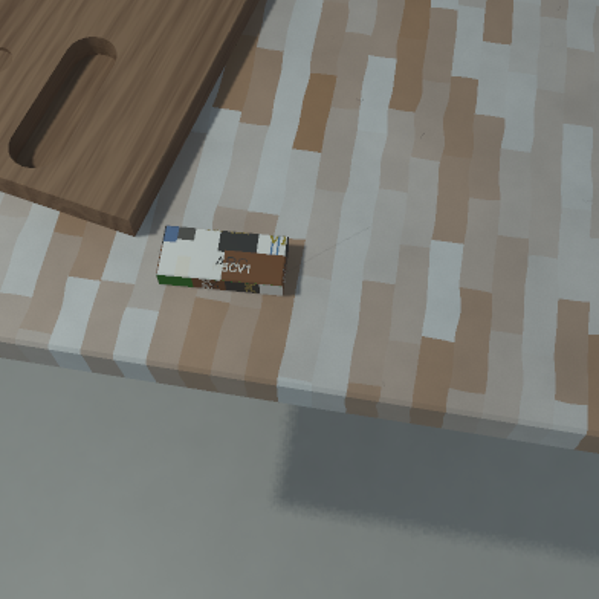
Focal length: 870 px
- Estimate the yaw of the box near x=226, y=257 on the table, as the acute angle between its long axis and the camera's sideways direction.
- 6°.
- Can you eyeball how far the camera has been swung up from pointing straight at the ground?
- 24°.
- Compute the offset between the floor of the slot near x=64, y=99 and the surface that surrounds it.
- 15 millimetres.
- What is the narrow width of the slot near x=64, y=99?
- 29 millimetres.
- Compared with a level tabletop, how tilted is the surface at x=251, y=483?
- 0°.
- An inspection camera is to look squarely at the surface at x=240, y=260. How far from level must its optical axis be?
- 90°.
